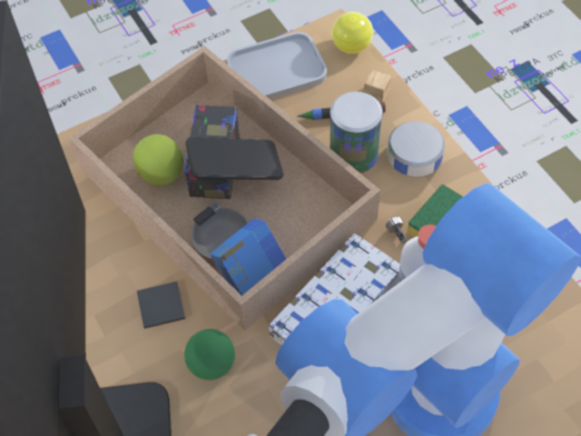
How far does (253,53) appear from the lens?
61.26 inches

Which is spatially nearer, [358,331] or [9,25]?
[9,25]

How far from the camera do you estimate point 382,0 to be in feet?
8.12

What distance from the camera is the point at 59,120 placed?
2281 millimetres

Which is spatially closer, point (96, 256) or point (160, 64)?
point (96, 256)

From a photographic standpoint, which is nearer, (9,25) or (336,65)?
(9,25)

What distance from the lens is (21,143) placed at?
0.91m

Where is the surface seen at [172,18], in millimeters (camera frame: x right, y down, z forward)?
(-306, -519, 2457)

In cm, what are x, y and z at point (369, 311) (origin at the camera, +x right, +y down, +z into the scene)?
(8.7, 10.2, 102.9)

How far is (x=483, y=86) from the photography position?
2.31 metres

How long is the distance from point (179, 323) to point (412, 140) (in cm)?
44.1

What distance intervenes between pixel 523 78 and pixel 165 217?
1251mm

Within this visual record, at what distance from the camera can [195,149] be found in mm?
1325

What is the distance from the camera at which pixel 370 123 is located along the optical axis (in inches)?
52.58

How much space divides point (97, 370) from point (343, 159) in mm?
464

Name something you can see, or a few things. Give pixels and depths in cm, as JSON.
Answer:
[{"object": "tray", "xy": [280, 64], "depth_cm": 154.1}, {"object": "can", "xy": [415, 149], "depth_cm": 140.2}]

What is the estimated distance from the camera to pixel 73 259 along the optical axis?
1.11 metres

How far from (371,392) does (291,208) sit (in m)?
0.44
